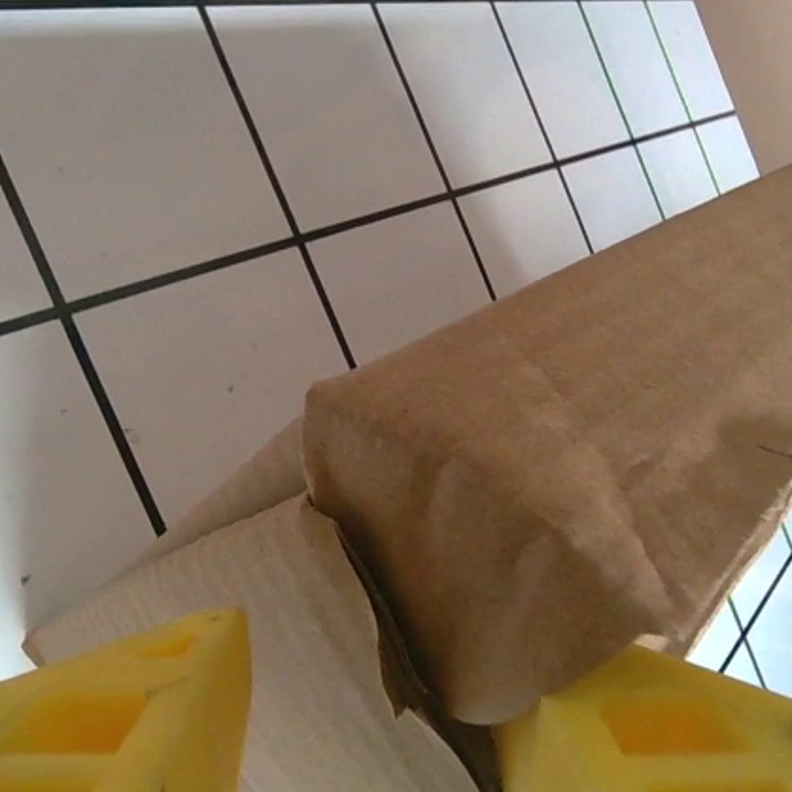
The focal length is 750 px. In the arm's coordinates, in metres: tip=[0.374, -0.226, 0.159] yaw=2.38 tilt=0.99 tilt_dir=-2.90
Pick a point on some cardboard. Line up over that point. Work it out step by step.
Cardboard: pixel (562, 473)
Going straight down, the gripper lands at: (370, 647)
Offset right in the image ~ 0.003 m
Offset up in the image ~ 0.018 m
Image right, in the arm's axes = (cos(yaw), sin(yaw)) = (cos(2.38), sin(2.38)) = (-0.724, 0.690)
Image up, in the arm's axes = (-sin(yaw), cos(yaw)) = (-0.690, -0.724)
Move = offset right * image right + offset up * image up = 0.003 * (-0.724, 0.690) + 0.018 * (-0.690, -0.724) = (-0.015, -0.011) m
Goal = tip + move = (0.374, -0.226) + (-0.015, -0.011) = (0.359, -0.237) m
Length of the move = sqrt((-0.015)**2 + (-0.011)**2) = 0.019 m
Lined up before moving (within 0.02 m)? 0.019 < 0.02, so yes
